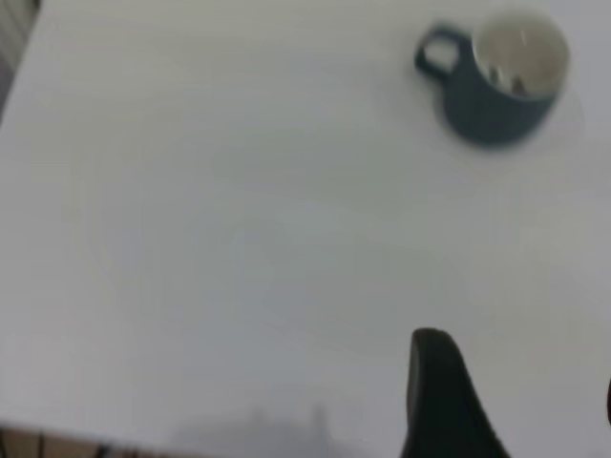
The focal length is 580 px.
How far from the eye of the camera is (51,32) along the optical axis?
54.7 cm

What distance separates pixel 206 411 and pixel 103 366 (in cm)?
8.8

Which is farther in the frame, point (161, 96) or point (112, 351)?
point (161, 96)

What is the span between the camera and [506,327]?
476 millimetres

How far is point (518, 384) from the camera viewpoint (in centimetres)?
46.3

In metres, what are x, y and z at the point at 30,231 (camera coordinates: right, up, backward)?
(-0.233, 0.004, -0.489)

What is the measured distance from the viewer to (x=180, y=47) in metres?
0.546

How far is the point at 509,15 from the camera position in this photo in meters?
0.498

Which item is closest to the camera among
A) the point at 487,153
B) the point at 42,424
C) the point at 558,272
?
the point at 42,424

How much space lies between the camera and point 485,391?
18.13 inches

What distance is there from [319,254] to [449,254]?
0.109 metres

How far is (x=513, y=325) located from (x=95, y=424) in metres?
0.334

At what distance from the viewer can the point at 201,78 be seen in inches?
21.12

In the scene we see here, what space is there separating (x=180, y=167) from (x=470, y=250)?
0.847 ft

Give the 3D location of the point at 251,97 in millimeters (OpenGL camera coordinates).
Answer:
(-55, 126, -532)

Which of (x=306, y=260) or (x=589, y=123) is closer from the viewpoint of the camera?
(x=306, y=260)

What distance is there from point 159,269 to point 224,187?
3.50 inches

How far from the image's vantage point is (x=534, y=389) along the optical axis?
18.19 inches

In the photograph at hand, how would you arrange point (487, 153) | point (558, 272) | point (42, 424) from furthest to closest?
point (487, 153) > point (558, 272) > point (42, 424)

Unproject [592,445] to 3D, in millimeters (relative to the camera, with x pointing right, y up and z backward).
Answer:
(214, -160, -451)

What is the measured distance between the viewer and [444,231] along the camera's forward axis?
19.66 inches

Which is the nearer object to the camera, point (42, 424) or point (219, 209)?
point (42, 424)

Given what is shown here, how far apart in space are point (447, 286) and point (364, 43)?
9.52 inches
